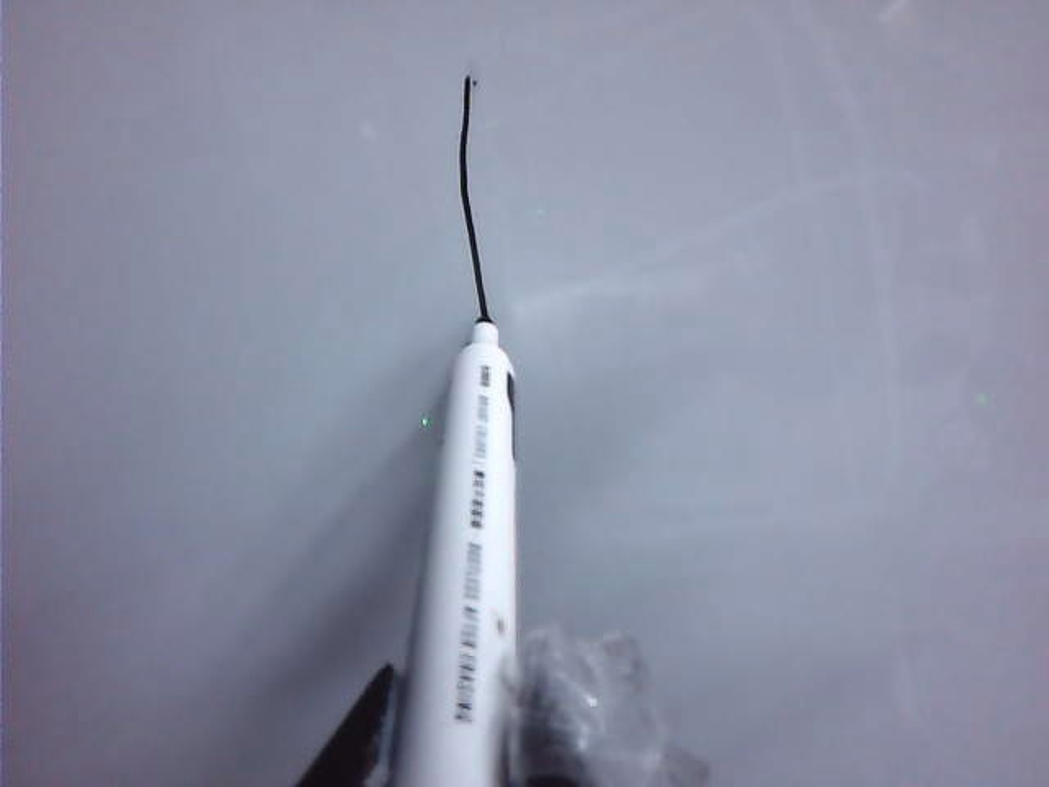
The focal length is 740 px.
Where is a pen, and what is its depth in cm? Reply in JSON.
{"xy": [471, 525], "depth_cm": 10.9}
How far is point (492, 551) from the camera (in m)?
0.10
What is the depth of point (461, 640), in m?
0.09
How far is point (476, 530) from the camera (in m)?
0.11
